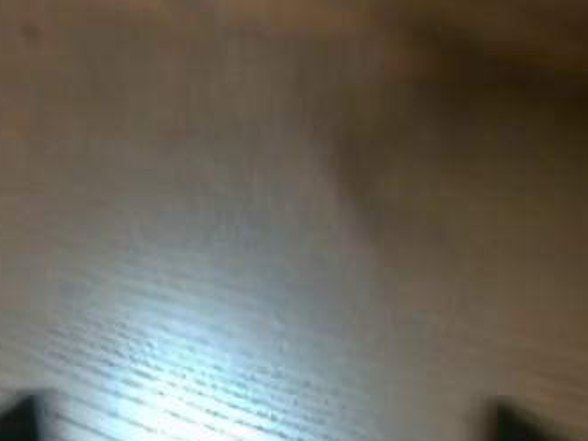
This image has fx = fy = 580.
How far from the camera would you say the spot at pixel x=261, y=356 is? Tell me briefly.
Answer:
Close to 0.20 m.
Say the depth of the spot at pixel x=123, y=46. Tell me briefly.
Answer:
Around 0.20 m.
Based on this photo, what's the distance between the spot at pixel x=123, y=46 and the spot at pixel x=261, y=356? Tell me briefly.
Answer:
Close to 0.12 m.
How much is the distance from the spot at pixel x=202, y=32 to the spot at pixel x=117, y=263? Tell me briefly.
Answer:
Around 0.09 m.
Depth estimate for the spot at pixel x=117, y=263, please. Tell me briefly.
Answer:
I'd say 0.20 m.
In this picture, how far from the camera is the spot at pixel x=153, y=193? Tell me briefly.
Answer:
I'd say 0.20 m.
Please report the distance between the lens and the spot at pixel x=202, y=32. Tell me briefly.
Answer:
Roughly 0.20 m.
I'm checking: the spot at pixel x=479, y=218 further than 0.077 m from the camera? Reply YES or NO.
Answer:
YES.
